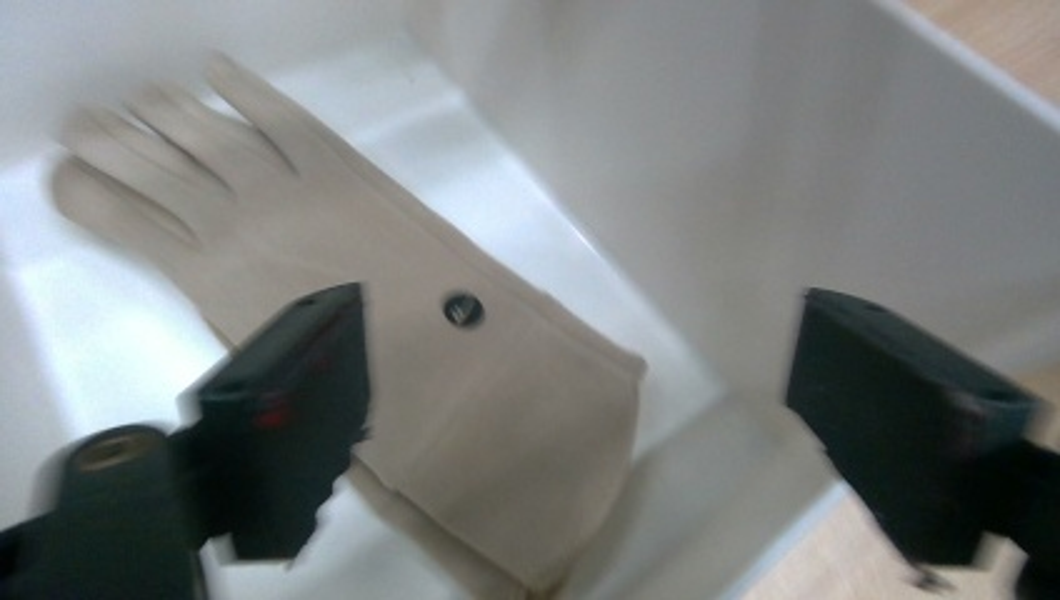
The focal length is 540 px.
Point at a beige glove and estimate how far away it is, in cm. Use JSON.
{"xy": [266, 218], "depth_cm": 19.5}
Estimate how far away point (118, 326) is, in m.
0.20
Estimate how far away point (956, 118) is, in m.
0.11
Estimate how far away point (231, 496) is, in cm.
6.6
